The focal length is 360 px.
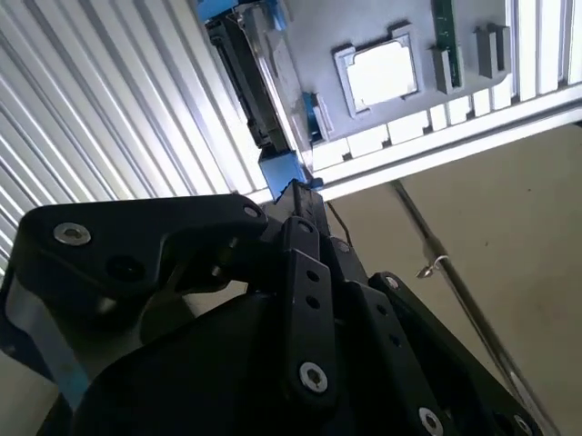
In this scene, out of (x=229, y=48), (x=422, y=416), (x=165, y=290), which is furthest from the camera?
(x=229, y=48)

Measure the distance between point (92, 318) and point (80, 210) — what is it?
24mm

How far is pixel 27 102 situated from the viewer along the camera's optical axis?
1.041 ft

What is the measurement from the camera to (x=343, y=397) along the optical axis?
0.220 feet

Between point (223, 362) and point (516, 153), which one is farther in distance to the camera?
point (516, 153)

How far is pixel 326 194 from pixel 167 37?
20.1cm

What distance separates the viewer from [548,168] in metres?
1.228

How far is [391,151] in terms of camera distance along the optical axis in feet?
1.142

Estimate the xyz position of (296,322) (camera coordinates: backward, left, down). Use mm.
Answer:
(-72, -1, 20)

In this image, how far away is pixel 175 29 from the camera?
288 millimetres

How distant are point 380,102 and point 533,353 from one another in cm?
150.0

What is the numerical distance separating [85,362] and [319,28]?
291 mm

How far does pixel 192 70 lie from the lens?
0.305 meters

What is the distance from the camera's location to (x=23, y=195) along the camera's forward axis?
36.8 cm

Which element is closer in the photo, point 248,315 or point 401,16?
point 248,315

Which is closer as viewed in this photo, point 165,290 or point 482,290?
point 165,290

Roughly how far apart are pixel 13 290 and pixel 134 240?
0.023m

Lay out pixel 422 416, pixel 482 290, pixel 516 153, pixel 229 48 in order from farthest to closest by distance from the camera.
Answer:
pixel 482 290 > pixel 516 153 > pixel 229 48 > pixel 422 416

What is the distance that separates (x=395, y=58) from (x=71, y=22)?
260 millimetres

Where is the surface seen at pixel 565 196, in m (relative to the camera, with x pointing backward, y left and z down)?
(-1.287, -0.990, -0.089)

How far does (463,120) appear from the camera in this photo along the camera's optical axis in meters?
0.332

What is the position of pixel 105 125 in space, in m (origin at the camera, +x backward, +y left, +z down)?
(-0.331, 0.172, -0.089)

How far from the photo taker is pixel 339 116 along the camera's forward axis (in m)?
0.320
